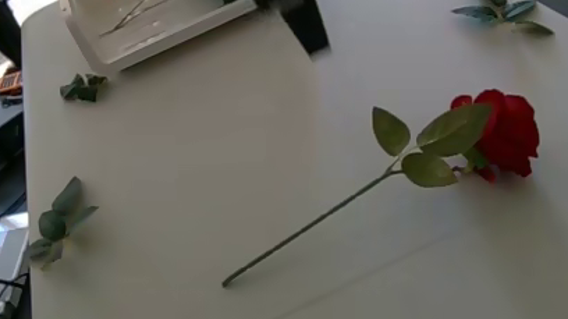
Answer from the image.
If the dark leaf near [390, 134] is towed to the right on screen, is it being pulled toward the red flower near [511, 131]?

Yes.

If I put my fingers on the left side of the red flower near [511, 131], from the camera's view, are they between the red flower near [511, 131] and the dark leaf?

Yes.

